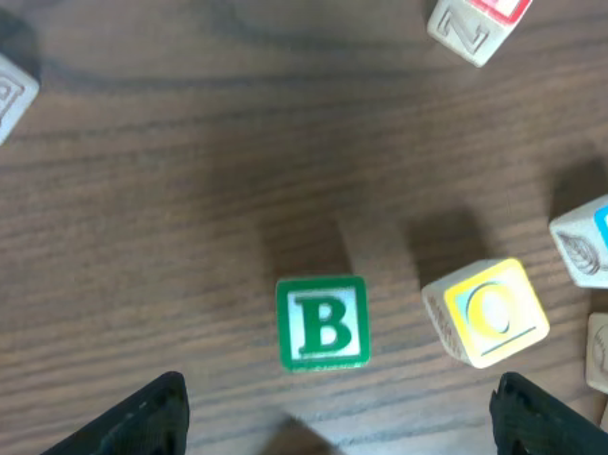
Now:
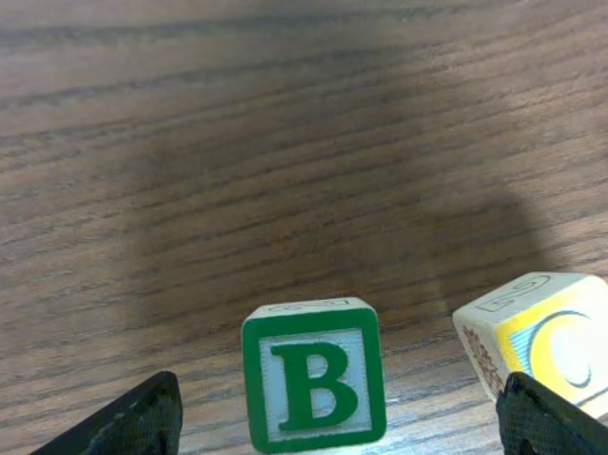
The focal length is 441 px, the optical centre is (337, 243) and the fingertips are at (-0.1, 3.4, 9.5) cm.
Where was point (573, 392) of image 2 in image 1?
[498, 336]
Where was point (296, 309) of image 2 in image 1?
[312, 277]
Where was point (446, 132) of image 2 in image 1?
[419, 160]
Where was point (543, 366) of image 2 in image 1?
[476, 318]
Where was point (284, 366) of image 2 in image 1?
[303, 311]
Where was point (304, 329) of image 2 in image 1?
[317, 287]
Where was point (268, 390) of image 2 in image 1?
[292, 326]
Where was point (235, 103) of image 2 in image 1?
[269, 135]
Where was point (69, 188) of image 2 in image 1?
[149, 193]
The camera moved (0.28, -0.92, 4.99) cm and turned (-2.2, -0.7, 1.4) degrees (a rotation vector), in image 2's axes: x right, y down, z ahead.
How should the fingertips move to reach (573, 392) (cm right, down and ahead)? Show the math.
In image 1: (498, 336)
Lens distortion: small
Corrected for the turn = (498, 336) rotated by (2.2, 0.7, -1.4) degrees = (505, 315)
Shift in y = 315 - 392 = -77 px
Pixels from centre = 315 - 243 = 72 px
Depth = (focal length × move down - pixels from centre × move ahead) / shift = (441 × (-0.92) - 72 × 4.99) / (-77) = (-405.72 - 359.28) / (-77) = -765 / (-77) = 9.9 cm
Right of the camera = (x - centre x) × depth / focal length = (573 - 337) × 9.9 / 441 = 5.3 cm
Down from the camera = (y - centre y) × depth / focal length = (392 - 243) × 9.9 / 441 = 3.3 cm
From the fingertips = (right, down, depth) - fingertips = (5.3, 3.3, 9.9) - (-0.1, 3.4, 9.5) = (5.4, -0.1, 0.4) cm
Would the fingertips close on that exact spot? no
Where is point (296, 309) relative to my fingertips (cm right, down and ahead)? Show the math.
In image 1: (312, 277)
Lens distortion: small
Corrected for the turn = (312, 277) rotated by (2.2, 0.7, -1.4) degrees = (318, 261)
Shift in y = 261 - 309 = -48 px
Pixels from centre = 261 - 243 = 18 px
Depth = (focal length × move down - pixels from centre × move ahead) / shift = (441 × (-0.92) - 18 × 4.99) / (-48) = (-405.72 - 89.82) / (-48) = -495.54 / (-48) = 10.3 cm
Right of the camera = (x - centre x) × depth / focal length = (296 - 337) × 10.3 / 441 = -1.0 cm
Down from the camera = (y - centre y) × depth / focal length = (309 - 243) × 10.3 / 441 = 1.5 cm
From the fingertips = (right, down, depth) - fingertips = (-1.0, 1.5, 10.3) - (-0.1, 3.4, 9.5) = (-0.9, -1.9, 0.8) cm
Would the fingertips close on that exact spot? maybe
